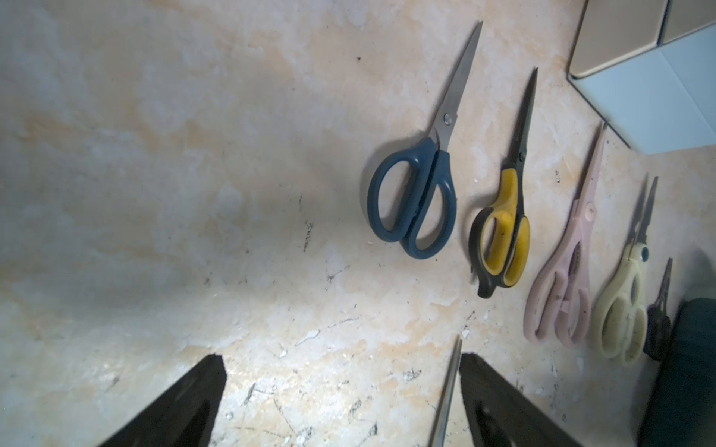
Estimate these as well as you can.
forward reach from the fingertips to the scissors seen at (429, 157): 4 inches
shift to point the gripper at the scissors seen at (429, 157): right 2 inches, then up 2 inches
